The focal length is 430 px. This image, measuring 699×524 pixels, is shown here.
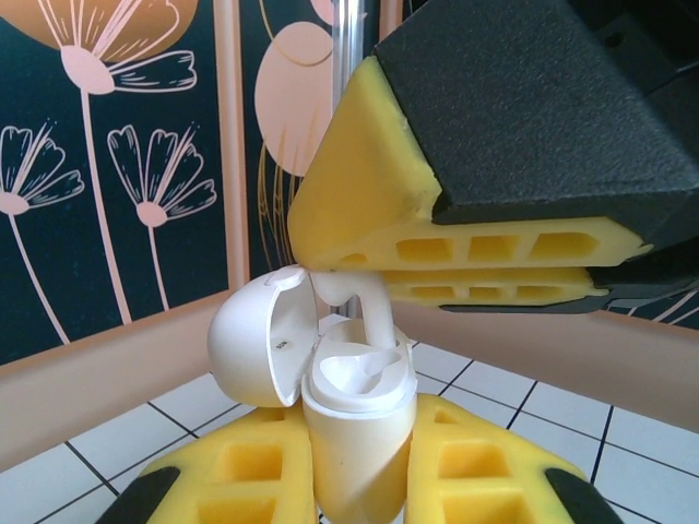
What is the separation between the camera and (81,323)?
0.502m

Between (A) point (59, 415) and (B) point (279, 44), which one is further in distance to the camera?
(B) point (279, 44)

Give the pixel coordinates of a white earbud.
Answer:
(366, 307)

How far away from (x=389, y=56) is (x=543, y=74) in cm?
2.5

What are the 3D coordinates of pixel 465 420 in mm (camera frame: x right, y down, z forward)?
(21, 28, 78)

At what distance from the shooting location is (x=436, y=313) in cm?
79.6

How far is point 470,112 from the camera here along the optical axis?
0.216 ft

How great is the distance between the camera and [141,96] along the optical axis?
1.678 ft

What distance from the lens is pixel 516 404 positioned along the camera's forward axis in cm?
58.8

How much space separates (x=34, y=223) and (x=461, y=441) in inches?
20.26

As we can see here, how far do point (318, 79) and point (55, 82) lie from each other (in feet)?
1.393

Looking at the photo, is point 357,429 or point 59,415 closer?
point 357,429

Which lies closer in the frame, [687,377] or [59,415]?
[59,415]

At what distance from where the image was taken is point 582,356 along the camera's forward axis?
66.2 centimetres

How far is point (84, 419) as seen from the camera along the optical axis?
0.523 metres

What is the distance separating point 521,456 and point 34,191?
1.716ft

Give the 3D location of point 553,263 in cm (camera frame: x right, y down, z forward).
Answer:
(3.7, 0.0, 7.7)

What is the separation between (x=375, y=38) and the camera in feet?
2.451

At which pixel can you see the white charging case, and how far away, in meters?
(355,438), 0.070 meters
